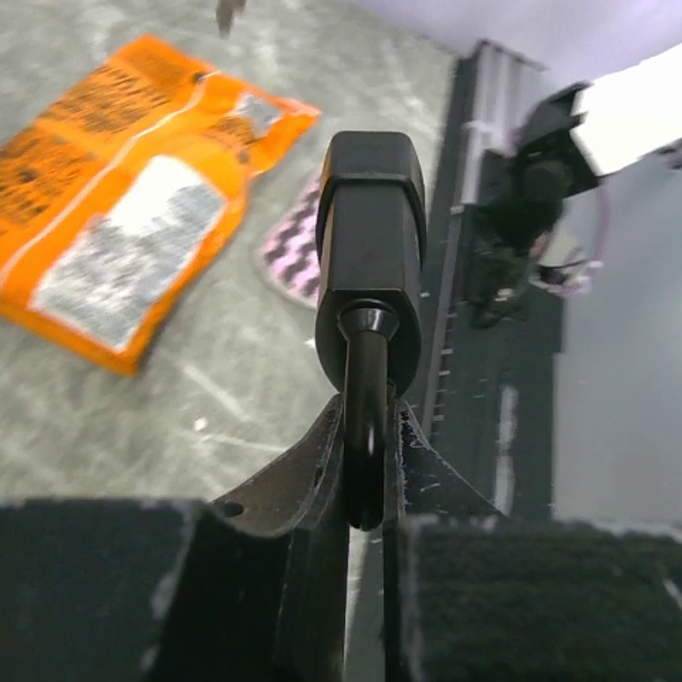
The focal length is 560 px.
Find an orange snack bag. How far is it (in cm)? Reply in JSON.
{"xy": [78, 233], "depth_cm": 36.9}
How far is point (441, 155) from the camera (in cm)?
58.8
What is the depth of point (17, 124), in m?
0.415
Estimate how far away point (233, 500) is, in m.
0.079
